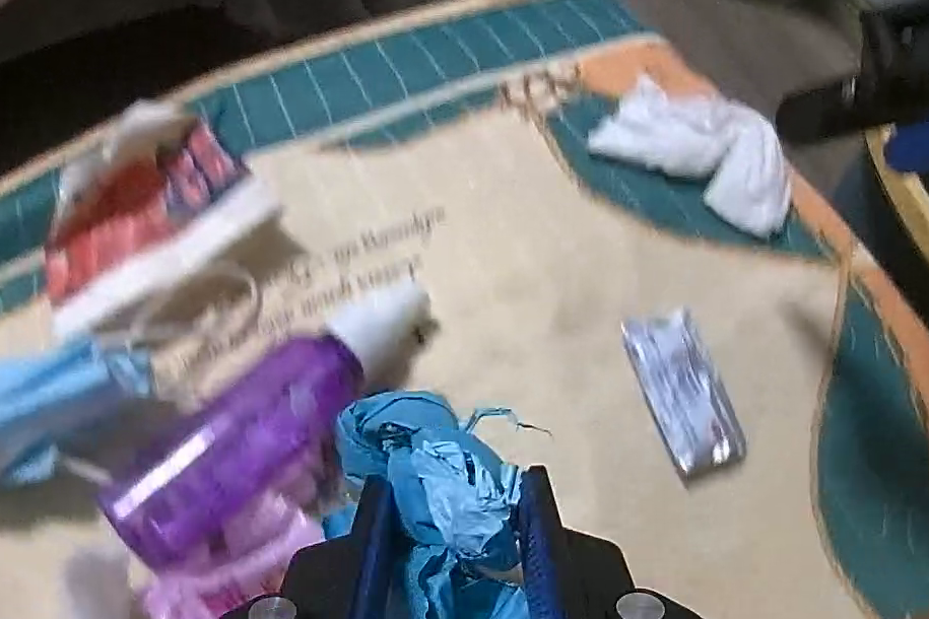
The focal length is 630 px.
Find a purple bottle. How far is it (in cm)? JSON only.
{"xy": [275, 413], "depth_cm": 17.5}
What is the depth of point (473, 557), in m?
0.103
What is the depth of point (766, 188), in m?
0.242
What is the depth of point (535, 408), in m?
0.207
